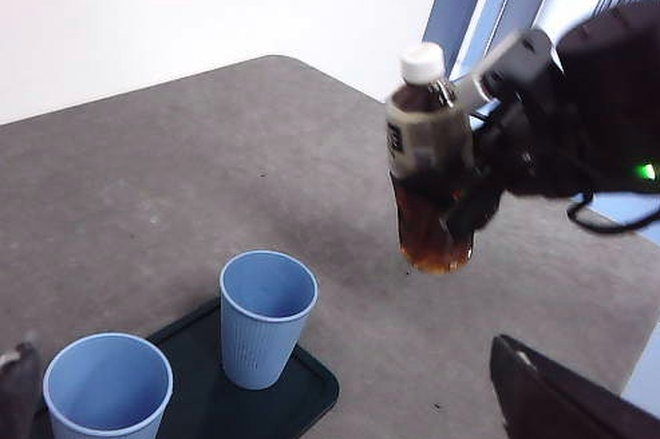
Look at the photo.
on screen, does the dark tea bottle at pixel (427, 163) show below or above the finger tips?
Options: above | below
above
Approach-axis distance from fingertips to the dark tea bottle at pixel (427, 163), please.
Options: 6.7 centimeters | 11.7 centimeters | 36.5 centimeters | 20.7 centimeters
36.5 centimeters
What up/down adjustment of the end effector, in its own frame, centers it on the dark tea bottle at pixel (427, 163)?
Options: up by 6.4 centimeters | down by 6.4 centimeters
down by 6.4 centimeters
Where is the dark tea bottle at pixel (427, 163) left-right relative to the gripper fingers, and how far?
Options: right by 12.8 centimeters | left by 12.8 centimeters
right by 12.8 centimeters
